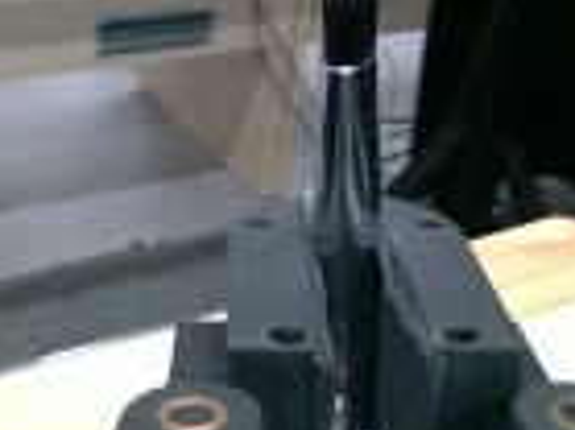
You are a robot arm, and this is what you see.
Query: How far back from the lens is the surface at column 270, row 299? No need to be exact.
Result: 9 centimetres
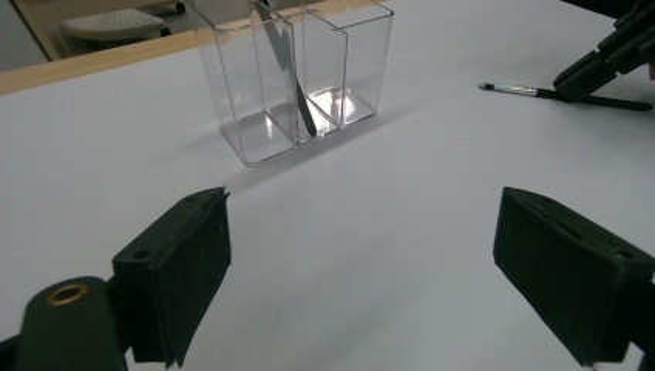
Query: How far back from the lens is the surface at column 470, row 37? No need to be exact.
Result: 41 centimetres
